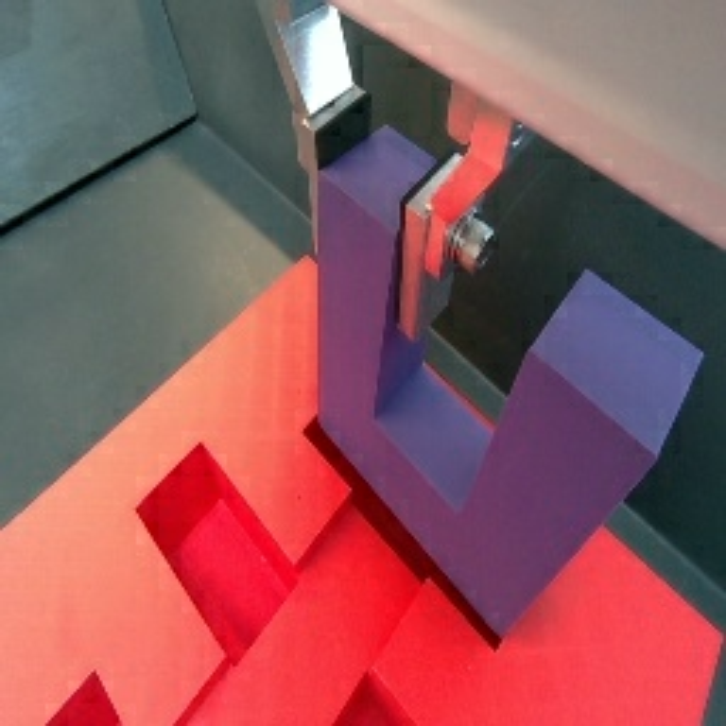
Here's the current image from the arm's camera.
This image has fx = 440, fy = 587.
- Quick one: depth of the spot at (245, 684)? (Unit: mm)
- Its depth is about 162 mm.
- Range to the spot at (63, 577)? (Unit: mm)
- It's roughly 170 mm from the lens.
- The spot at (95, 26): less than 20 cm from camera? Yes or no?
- No.
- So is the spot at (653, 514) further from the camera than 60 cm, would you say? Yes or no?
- No.
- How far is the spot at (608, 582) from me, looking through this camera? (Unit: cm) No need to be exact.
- Approximately 18 cm.
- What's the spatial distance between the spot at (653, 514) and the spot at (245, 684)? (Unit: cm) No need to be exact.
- 22 cm or so.
